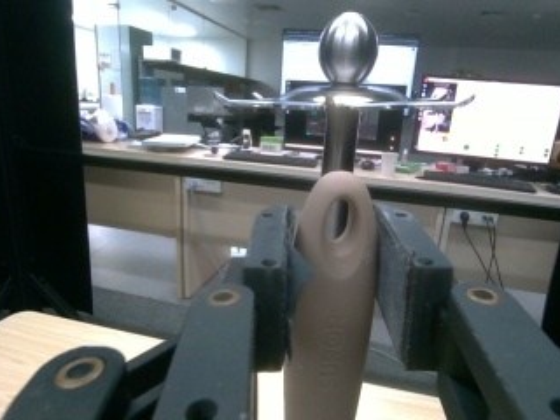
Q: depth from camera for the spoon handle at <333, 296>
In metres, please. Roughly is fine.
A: 0.10 m
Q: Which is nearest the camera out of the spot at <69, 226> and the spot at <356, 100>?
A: The spot at <356, 100>
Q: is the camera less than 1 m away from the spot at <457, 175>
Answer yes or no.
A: No
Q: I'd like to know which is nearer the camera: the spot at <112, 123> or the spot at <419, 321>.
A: The spot at <419, 321>
